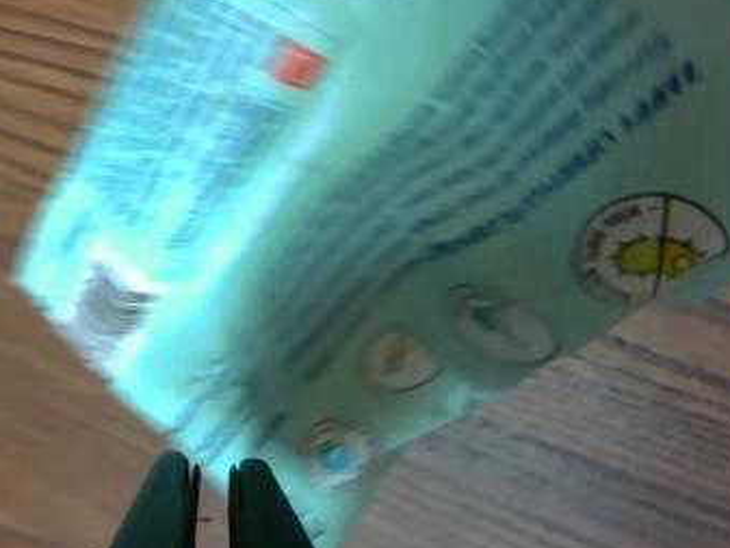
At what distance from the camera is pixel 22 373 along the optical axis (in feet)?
0.528

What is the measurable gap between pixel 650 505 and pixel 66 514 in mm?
138

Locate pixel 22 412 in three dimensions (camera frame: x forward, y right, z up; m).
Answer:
(0.167, -0.086, -0.035)

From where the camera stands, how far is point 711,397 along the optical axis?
0.376ft

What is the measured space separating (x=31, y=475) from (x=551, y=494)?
0.129 meters

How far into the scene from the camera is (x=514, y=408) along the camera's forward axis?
0.410ft

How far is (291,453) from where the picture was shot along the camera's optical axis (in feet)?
0.352

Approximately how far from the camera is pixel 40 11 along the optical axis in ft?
0.385

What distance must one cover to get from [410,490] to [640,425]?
0.140 ft

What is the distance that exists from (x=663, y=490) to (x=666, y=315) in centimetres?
3.1

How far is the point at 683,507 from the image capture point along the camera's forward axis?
12.4 cm

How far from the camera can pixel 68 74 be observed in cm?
12.1

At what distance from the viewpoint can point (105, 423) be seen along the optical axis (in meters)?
0.159

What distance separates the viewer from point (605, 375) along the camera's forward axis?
0.118 m

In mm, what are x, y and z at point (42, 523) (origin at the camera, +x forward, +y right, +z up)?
(184, -89, -69)

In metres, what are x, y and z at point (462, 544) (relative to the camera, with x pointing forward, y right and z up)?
(0.141, 0.017, -0.051)
